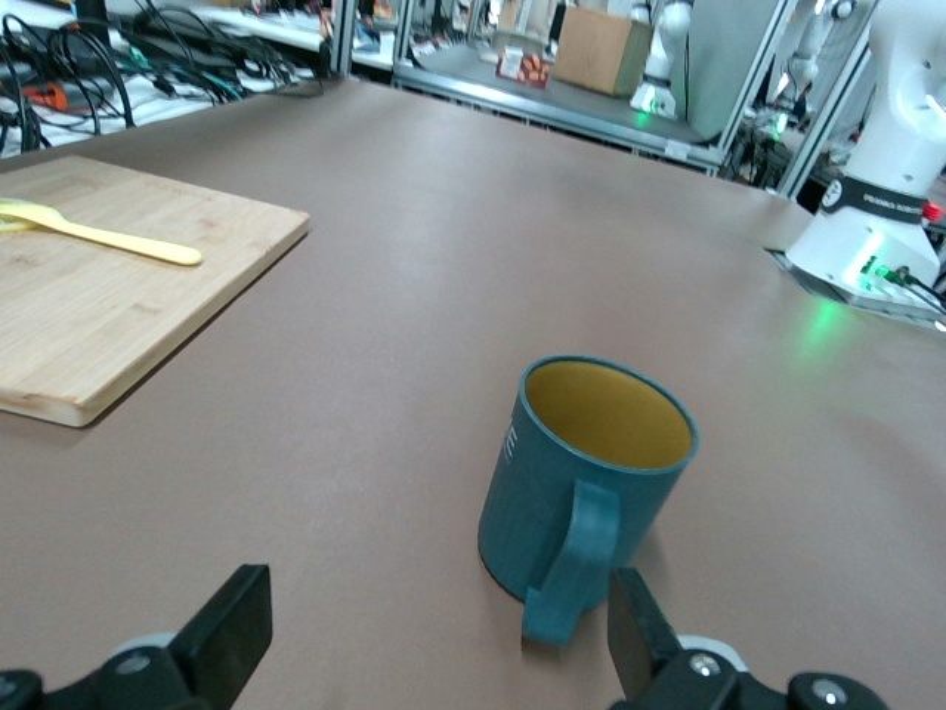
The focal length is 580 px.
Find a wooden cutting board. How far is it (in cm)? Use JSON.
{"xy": [93, 314], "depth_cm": 34.4}
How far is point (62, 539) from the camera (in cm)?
23.8
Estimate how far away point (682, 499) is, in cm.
35.1
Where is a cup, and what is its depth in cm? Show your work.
Location: (577, 407)
Opposite edges: (503, 586), (634, 373)
Apparent size = √((634 - 503)² + (586 - 373)²) = 250 px
Real size ≈ 11.9 cm
Distance from the camera = focal length × real size / apparent size = 580 × 11.9 / 250 = 27.6 cm
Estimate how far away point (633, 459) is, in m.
0.284
